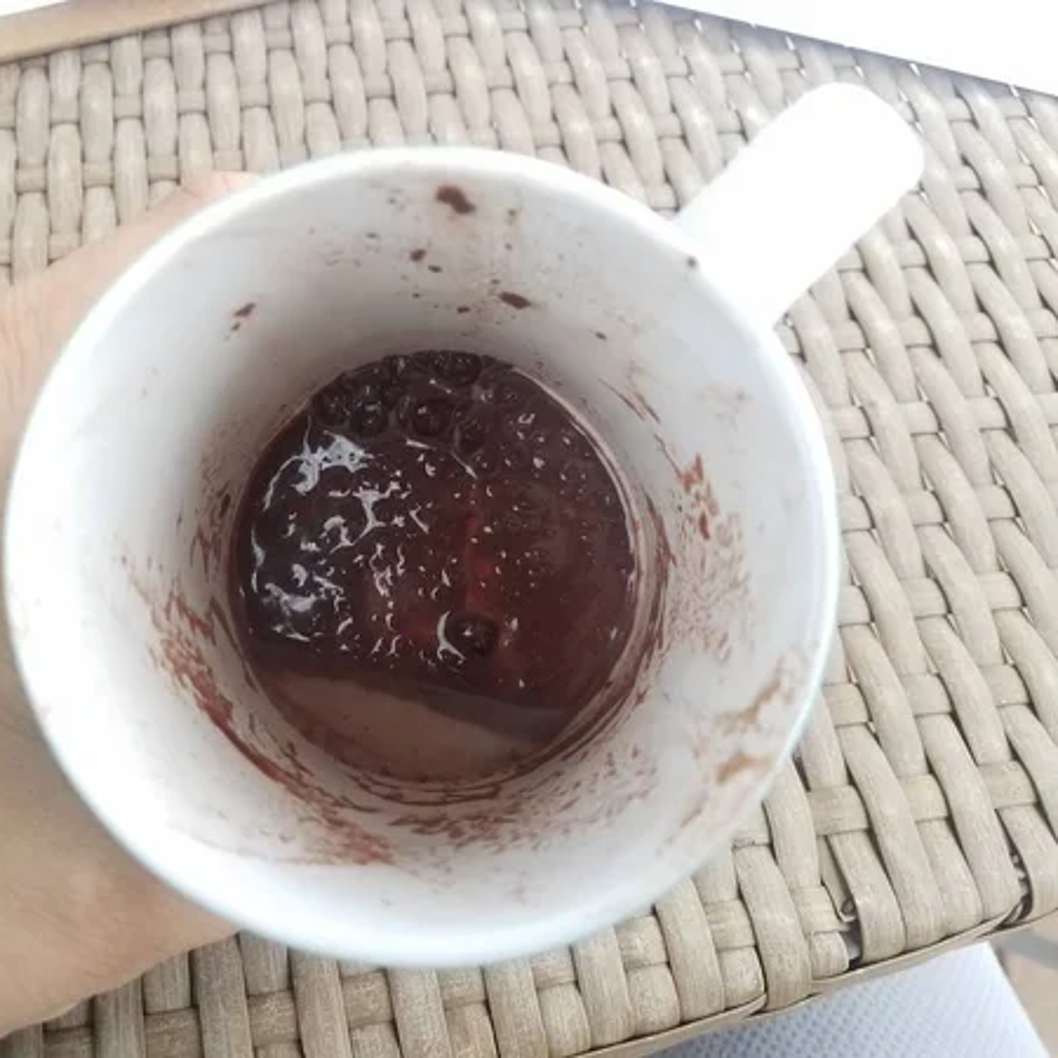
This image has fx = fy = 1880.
deeper of the melted chocolate and the mug handle - The melted chocolate.
deeper of the mug rim and the spot at (943, 259) - The spot at (943, 259).
deeper of the spot at (572, 212) and the spot at (396, 762) - The spot at (396, 762).
depth reading for the spot at (391, 697) - 25 centimeters.
the mug rim located at (306, 915) distance from the mug handle located at (802, 196) - 9 centimeters.
